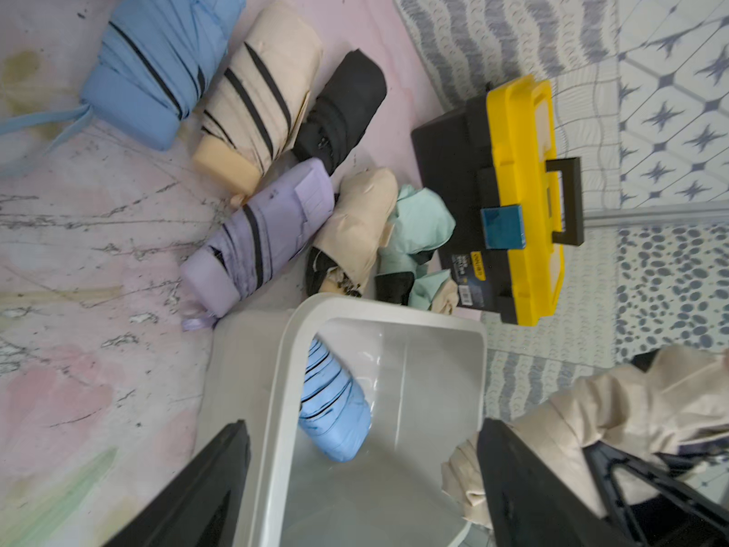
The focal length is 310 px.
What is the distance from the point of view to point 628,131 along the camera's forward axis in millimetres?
561

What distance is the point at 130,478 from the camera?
0.230m

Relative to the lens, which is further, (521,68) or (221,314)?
(521,68)

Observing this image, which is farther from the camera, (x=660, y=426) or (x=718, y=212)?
(x=718, y=212)

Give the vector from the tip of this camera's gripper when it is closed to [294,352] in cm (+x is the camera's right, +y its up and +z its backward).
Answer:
(-3.6, 1.0, -6.2)

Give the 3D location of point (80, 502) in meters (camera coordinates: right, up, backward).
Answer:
(-0.191, -0.144, -0.209)

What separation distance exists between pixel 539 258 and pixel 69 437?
0.550 metres

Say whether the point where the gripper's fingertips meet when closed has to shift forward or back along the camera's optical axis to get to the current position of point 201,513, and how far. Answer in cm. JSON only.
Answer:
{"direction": "back", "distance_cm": 2.4}

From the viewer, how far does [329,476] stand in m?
0.362

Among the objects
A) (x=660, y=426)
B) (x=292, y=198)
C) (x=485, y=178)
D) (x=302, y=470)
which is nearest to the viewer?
(x=660, y=426)

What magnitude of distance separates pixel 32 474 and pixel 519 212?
536mm

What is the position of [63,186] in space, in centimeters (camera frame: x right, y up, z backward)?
(-19.6, 5.3, -19.8)

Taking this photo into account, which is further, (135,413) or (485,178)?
(485,178)

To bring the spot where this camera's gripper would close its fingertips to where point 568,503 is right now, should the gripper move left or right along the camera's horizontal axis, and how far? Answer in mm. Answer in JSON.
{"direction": "right", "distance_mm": 42}

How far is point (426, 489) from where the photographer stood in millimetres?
373

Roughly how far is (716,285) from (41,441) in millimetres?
974

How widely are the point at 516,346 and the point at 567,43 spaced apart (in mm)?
584

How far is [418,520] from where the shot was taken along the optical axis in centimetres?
33.1

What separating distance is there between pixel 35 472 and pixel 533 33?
719mm

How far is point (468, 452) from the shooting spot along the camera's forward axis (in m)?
0.206

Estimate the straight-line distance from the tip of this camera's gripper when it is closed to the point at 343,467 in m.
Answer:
0.334

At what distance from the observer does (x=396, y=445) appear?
0.412 m

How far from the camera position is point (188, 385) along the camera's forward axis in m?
0.258

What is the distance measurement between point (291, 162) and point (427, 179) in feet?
0.893

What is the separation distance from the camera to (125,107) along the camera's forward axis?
201mm

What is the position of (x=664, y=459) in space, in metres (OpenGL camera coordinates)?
(0.181, -0.105, -0.188)

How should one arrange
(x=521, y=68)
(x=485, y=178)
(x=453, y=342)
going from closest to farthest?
(x=453, y=342)
(x=485, y=178)
(x=521, y=68)
